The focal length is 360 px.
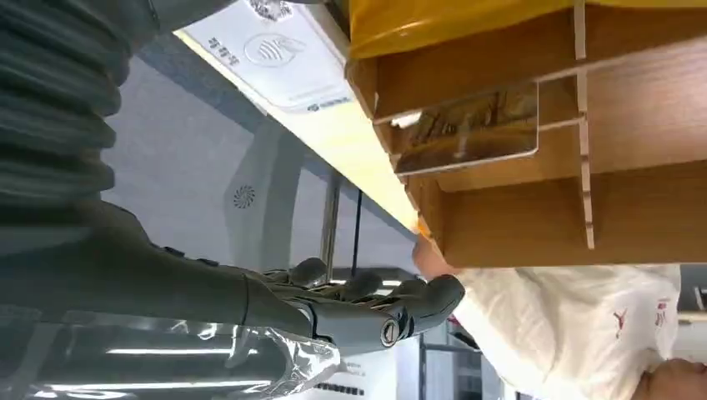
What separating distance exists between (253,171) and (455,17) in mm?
1320

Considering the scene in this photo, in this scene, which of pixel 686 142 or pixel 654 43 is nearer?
pixel 654 43

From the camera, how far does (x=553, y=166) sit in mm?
248

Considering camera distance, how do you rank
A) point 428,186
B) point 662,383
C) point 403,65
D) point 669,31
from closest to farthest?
point 669,31 < point 403,65 < point 428,186 < point 662,383

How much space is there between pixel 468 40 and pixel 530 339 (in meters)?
0.624

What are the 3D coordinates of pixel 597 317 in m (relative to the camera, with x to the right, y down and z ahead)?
(0.438, 0.208, 0.643)

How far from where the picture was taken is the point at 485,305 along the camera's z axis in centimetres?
64.8

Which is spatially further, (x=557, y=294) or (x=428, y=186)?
(x=557, y=294)

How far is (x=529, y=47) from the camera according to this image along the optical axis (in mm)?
162

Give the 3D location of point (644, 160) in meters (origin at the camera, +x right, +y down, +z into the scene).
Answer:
(0.183, -0.026, 0.224)

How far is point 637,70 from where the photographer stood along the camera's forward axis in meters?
0.185

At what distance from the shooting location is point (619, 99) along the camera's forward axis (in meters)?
0.199

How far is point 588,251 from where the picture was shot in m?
0.227

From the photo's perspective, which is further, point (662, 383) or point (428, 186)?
point (662, 383)

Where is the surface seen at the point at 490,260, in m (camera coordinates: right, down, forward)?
(0.098, 0.042, 0.258)

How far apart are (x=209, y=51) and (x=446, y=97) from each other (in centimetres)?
16.4

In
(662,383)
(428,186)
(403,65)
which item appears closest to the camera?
(403,65)

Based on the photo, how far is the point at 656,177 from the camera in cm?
22.2

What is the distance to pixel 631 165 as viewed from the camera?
0.229 m

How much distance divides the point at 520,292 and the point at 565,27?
58.7 centimetres

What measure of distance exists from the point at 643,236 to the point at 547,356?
1.752 feet

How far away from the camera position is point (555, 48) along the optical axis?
155 mm

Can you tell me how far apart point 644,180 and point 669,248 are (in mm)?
45
